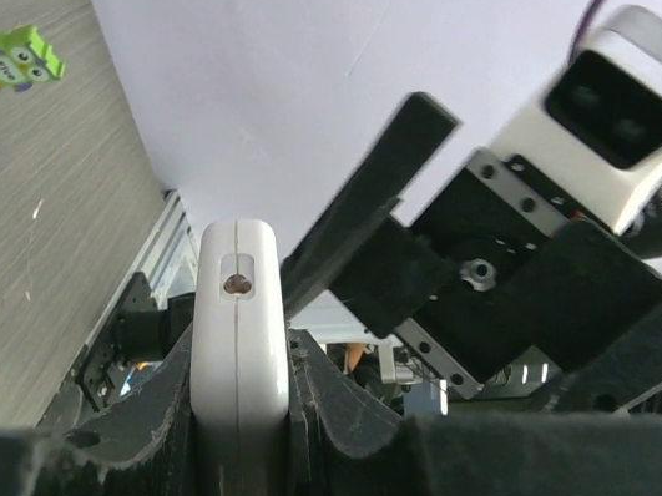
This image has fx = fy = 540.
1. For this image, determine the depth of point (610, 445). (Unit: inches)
1.4 in
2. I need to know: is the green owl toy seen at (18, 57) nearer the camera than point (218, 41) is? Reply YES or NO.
YES
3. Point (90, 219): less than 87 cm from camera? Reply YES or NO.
YES
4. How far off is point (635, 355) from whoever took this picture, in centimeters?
19.6 cm
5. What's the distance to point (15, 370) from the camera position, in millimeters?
449 mm
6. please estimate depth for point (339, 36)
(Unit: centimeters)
73.9 cm
